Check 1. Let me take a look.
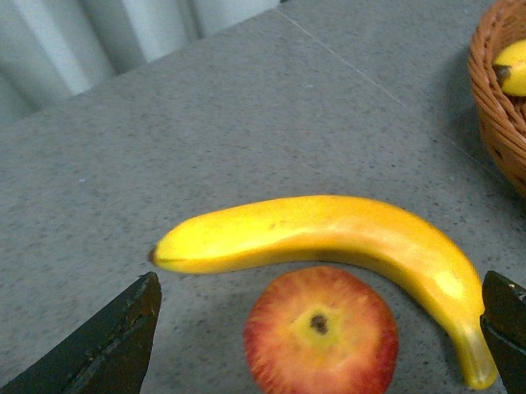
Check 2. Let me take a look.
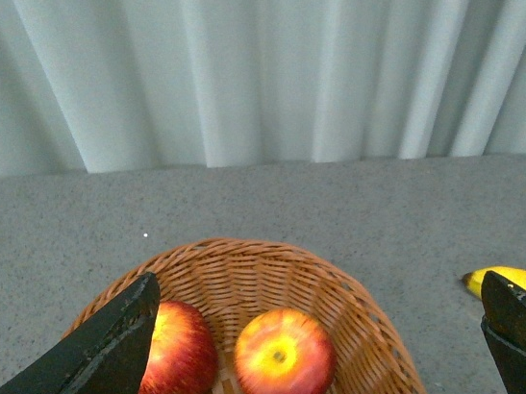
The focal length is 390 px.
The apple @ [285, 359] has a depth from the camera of 241 millimeters.
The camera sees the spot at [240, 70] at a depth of 446 millimeters.
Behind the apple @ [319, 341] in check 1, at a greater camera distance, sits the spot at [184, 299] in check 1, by 81 millimeters.
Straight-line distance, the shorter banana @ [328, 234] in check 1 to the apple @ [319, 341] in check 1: 69 millimeters.
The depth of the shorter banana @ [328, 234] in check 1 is 206 millimeters.
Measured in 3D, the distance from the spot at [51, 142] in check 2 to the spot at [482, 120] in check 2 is 572 millimeters.
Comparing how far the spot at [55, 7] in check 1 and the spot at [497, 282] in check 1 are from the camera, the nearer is the spot at [497, 282] in check 1.
